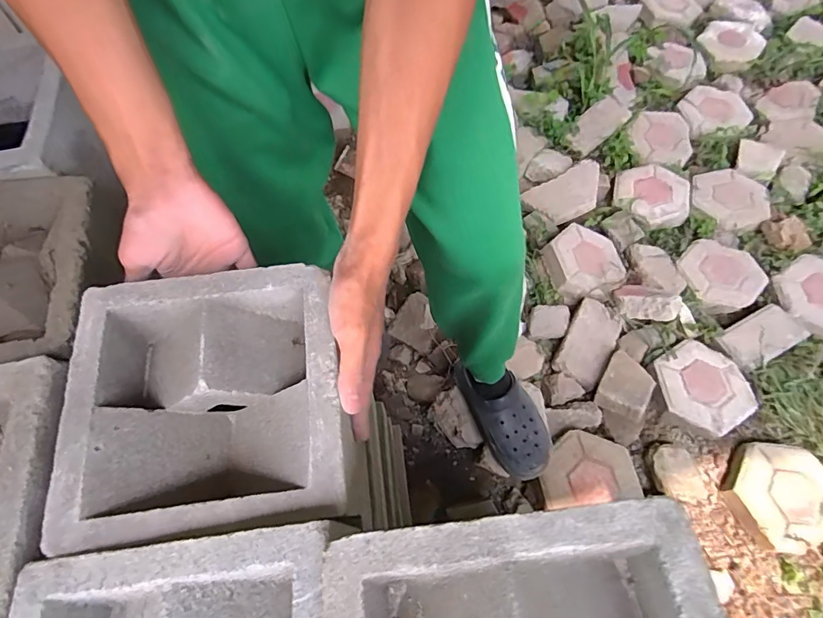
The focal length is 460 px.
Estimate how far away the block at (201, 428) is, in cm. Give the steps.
Opposite edges: (54, 451), (356, 449)
True span ≈ 24.0 cm
Span in the image = sqrt((356 - 54)^2 + (451 - 449)^2) = 302 px
Distance = focal length * true span / span in the image = 460 * 24.0 / 302 = 36.6 cm
